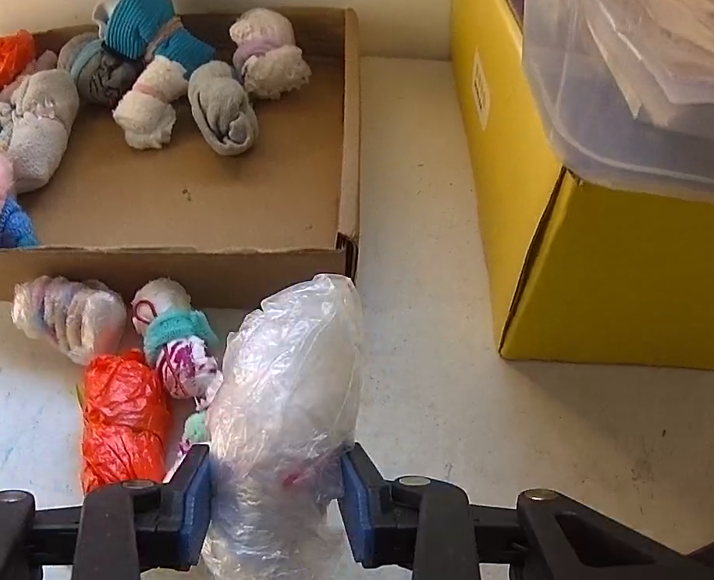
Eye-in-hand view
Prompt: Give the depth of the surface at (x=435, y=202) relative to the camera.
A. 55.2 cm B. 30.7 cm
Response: B. 30.7 cm

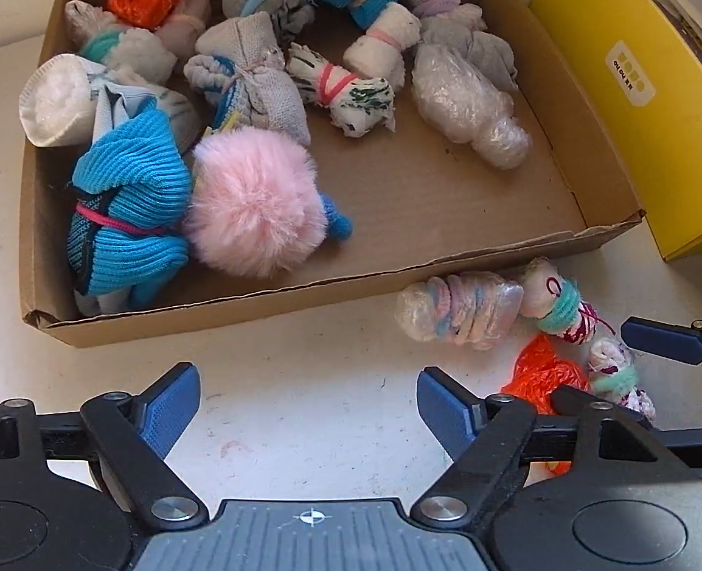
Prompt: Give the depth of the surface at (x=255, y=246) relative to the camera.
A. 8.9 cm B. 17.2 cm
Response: B. 17.2 cm

